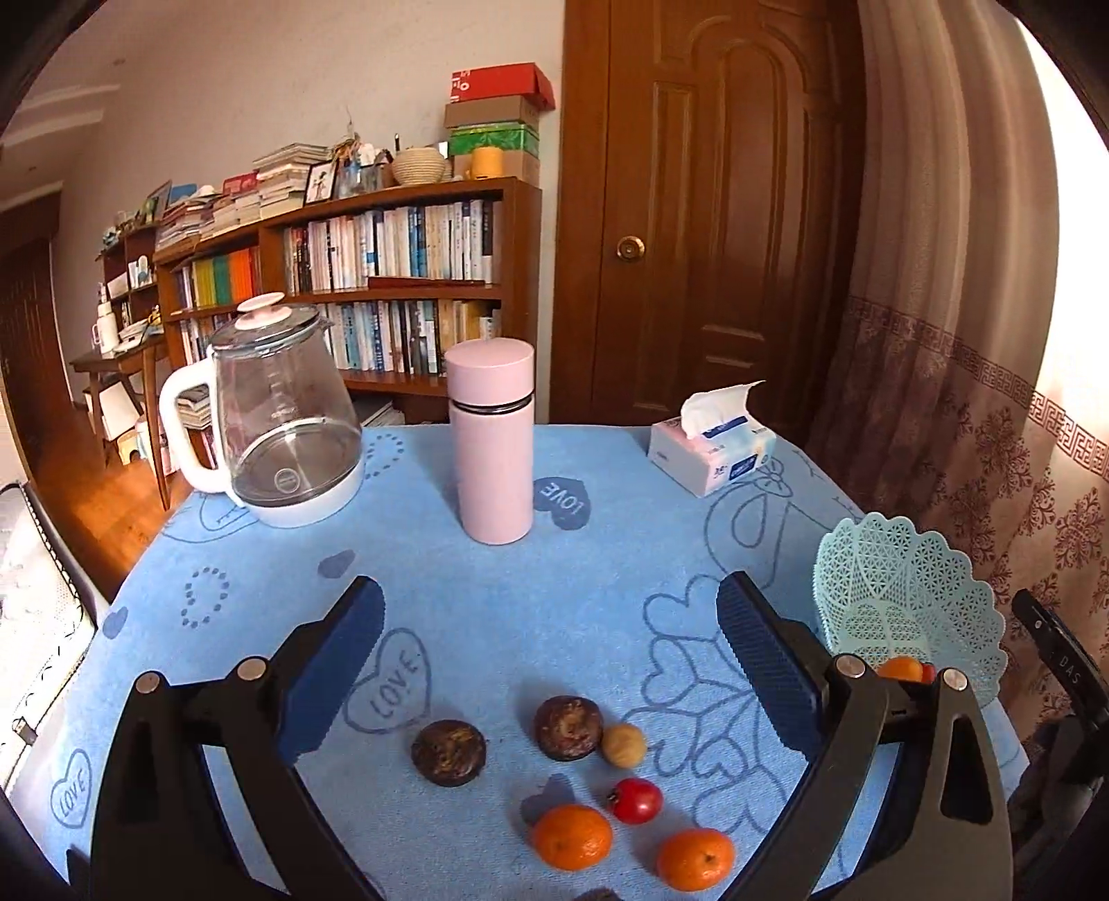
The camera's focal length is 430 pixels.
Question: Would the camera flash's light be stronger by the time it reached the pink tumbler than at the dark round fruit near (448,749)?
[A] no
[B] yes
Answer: [A] no

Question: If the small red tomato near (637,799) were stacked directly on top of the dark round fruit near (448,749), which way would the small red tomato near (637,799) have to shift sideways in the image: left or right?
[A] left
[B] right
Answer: [A] left

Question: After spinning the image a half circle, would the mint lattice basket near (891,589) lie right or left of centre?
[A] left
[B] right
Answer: [A] left

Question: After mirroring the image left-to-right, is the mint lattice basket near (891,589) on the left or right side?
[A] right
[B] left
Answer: [B] left

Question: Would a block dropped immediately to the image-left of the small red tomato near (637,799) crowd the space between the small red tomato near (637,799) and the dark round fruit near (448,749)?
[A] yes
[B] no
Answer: [A] yes

